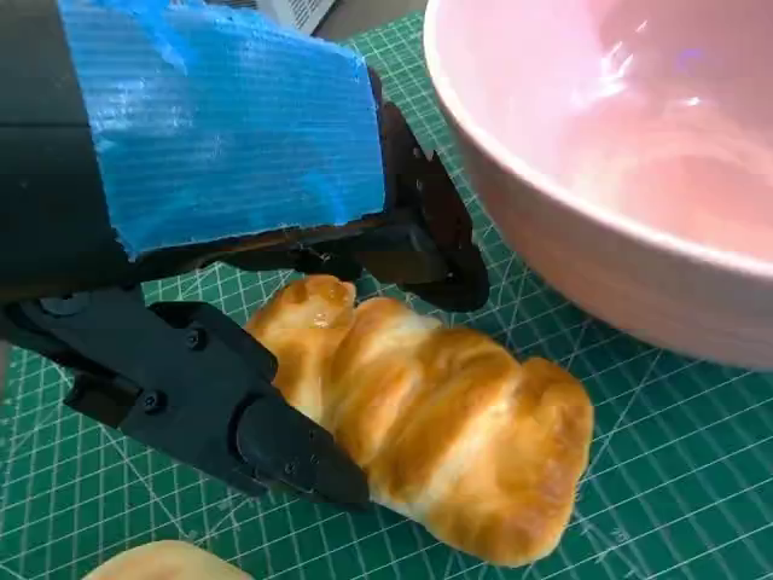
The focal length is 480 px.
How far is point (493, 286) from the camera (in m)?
0.191
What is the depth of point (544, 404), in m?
0.127
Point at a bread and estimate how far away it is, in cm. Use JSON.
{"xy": [435, 423], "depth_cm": 12.6}
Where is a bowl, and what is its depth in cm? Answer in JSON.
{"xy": [604, 181], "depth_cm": 19.9}
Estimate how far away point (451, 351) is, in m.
0.141
